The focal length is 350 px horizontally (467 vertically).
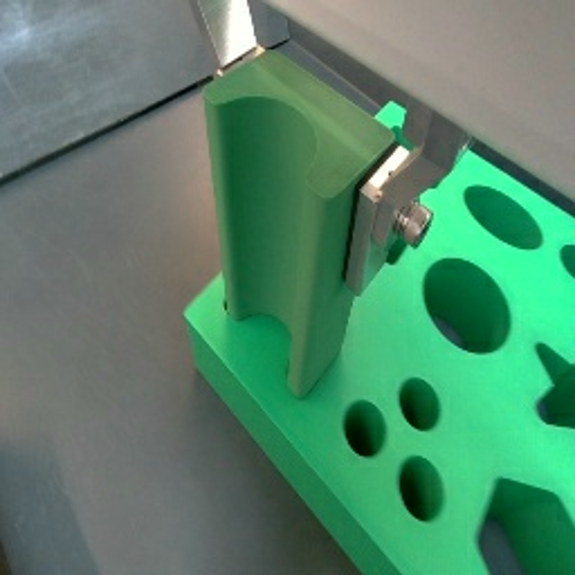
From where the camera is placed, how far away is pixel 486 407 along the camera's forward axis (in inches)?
7.11

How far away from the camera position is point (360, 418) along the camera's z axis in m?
0.189

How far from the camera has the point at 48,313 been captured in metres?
0.248

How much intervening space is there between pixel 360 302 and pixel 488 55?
152 millimetres

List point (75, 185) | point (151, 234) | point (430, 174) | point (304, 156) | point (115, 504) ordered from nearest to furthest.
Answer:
point (430, 174), point (304, 156), point (115, 504), point (151, 234), point (75, 185)

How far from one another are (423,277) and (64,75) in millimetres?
339

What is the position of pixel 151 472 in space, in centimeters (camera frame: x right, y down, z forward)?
(-7.6, 8.2, 20.5)

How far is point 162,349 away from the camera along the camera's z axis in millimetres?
241

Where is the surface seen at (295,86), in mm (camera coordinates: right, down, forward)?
(5, -57, 131)

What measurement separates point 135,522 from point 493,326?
23.2 cm

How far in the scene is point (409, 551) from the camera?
149mm

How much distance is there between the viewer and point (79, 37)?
327 millimetres

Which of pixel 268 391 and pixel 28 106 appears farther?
pixel 28 106

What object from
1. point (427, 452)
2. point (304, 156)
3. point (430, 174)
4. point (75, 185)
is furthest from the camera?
point (75, 185)

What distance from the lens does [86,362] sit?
0.233 metres

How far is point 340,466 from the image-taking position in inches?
6.47

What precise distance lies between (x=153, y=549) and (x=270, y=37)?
40.8 cm

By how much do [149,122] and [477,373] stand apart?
1.088ft

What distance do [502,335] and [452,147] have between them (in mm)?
157

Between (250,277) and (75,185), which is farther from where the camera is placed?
(75,185)

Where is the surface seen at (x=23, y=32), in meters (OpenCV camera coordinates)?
(-0.226, -0.168, 0.306)

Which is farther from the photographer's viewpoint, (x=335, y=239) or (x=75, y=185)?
(x=75, y=185)

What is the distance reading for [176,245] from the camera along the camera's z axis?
0.283 metres
